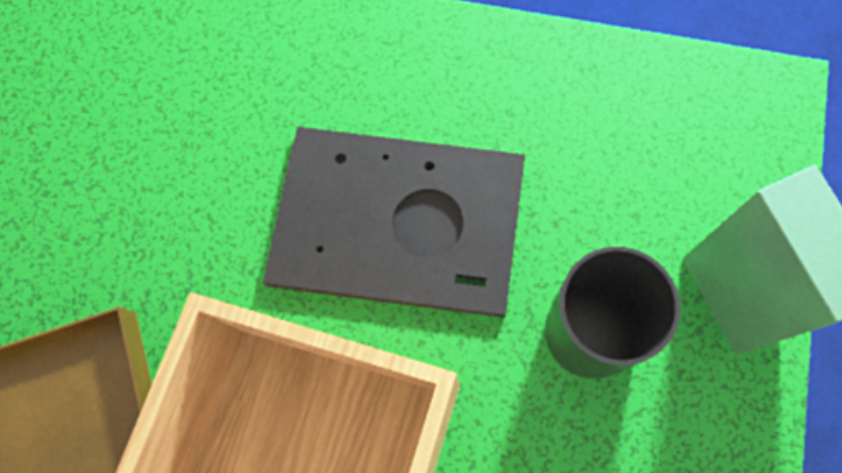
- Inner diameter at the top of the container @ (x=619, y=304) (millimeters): 64
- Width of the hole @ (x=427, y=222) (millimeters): 53
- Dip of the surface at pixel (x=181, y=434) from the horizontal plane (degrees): 90
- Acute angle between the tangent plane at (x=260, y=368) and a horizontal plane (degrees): 0
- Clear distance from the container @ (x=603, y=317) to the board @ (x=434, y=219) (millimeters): 29
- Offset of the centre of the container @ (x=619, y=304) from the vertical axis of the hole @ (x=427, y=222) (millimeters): 143
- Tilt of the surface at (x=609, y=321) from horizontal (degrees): 0
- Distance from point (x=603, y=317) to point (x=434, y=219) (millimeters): 144
